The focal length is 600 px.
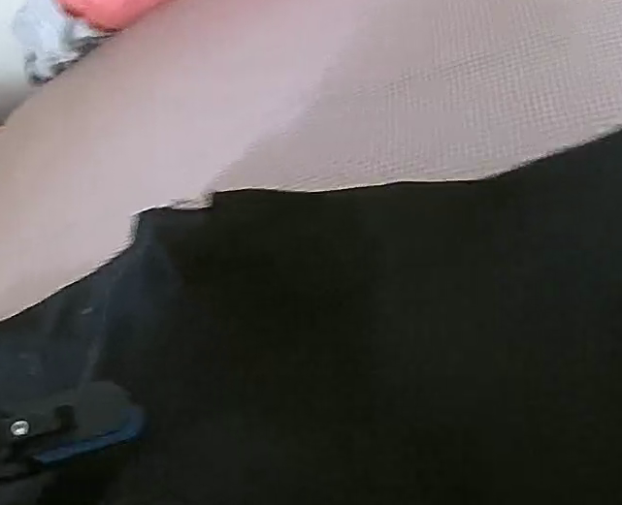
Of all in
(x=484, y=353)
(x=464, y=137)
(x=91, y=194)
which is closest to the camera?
(x=484, y=353)

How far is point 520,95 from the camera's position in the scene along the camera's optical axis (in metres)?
0.245

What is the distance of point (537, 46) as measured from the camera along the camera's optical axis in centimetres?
25.5

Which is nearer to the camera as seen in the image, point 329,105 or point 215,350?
point 215,350

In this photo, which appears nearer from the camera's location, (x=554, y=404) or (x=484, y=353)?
(x=554, y=404)

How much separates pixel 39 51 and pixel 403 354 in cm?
66.1

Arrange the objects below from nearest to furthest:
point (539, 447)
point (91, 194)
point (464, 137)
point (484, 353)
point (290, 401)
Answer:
point (539, 447)
point (484, 353)
point (290, 401)
point (464, 137)
point (91, 194)

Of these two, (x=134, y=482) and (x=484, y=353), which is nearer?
(x=484, y=353)

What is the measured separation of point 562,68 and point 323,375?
0.557 ft

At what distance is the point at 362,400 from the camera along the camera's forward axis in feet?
0.682

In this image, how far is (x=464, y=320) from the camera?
202 millimetres

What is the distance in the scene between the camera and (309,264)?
0.254 meters

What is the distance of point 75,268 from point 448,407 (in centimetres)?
29.8

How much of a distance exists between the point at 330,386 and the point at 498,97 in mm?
147

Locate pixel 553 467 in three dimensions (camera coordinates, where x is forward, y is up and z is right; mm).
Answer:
(158, -58, 73)

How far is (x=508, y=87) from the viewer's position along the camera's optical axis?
0.825 feet

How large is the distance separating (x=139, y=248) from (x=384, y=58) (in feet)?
0.563

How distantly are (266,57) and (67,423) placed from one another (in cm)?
28.0

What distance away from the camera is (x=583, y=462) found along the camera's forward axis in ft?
0.504

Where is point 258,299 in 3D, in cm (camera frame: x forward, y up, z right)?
(26.1, -2.1, -2.3)

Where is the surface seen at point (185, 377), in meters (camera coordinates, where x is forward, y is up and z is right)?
(0.265, -0.057, -0.057)

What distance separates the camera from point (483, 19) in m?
0.285

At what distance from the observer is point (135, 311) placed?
0.313 metres
